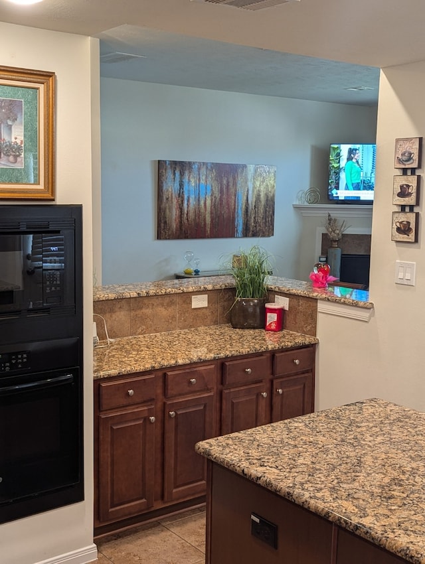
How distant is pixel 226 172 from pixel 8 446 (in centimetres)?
527

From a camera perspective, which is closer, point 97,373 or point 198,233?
point 97,373

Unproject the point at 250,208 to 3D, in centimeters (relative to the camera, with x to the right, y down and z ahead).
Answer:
(45, -87, 785)

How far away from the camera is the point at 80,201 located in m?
2.90

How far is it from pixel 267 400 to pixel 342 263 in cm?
484

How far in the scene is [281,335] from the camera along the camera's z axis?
4.02m

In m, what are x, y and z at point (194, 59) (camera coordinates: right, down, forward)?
(-0.16, -1.93, 5.71)

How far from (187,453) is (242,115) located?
510 cm

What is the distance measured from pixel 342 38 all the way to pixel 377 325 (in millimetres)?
1565

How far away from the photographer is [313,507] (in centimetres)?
160

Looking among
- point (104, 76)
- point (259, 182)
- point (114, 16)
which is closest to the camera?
point (114, 16)

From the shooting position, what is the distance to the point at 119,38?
4895mm

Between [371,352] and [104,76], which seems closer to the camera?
[371,352]

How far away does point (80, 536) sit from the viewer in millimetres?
3066

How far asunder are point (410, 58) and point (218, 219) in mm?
4434

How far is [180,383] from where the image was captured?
3404 millimetres

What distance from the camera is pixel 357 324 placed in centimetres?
376

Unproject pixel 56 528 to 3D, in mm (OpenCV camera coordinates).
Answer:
(-708, 1116, 2980)

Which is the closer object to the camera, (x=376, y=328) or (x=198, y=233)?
(x=376, y=328)

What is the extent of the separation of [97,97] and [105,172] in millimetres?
1933

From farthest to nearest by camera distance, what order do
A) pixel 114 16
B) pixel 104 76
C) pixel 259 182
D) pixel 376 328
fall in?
pixel 259 182
pixel 104 76
pixel 376 328
pixel 114 16

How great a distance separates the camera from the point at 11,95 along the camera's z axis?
2662mm

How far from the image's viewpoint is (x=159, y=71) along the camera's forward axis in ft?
20.7
